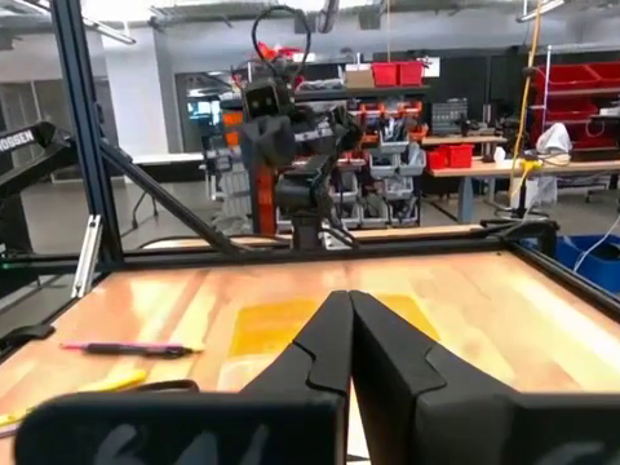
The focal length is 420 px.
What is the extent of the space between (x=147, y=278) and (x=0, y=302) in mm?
2729

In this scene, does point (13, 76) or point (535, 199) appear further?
point (13, 76)

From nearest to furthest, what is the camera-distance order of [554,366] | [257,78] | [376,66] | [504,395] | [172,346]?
[504,395], [554,366], [172,346], [257,78], [376,66]

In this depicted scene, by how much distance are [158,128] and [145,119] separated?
0.552ft

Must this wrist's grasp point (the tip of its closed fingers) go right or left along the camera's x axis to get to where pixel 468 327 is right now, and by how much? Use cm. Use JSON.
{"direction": "right", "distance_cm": 17.8}

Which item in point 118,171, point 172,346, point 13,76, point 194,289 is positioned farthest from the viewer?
point 13,76

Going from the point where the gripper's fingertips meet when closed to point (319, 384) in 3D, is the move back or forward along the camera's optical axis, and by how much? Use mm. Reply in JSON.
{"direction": "back", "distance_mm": 49}

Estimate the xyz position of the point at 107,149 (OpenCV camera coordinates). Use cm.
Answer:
(-33.6, -13.8, 69.3)

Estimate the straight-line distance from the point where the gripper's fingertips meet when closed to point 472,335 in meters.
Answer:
0.425

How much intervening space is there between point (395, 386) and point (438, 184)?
261.1 centimetres

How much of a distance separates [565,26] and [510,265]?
5140 millimetres

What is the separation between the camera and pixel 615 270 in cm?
234.7

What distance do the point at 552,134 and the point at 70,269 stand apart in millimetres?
3418

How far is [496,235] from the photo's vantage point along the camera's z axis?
76.3 centimetres

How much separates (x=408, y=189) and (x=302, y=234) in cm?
161.1

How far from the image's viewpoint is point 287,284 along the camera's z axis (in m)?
0.652

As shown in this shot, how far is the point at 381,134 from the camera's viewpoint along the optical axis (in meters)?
2.226

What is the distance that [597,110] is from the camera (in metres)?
3.596

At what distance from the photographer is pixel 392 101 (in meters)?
2.217

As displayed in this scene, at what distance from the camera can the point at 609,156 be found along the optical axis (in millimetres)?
2411

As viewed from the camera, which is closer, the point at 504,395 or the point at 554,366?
the point at 504,395

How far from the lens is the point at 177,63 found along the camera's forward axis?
15.445ft

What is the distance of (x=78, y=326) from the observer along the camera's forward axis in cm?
55.1

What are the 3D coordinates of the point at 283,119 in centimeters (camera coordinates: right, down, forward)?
(-3.4, -14.3, 53.3)

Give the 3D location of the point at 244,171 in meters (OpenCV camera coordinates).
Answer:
(-0.406, -0.381, 2.611)

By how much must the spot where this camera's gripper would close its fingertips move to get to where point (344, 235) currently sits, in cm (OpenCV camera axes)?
(5.2, -1.3, 65.6)

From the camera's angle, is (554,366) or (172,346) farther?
(172,346)
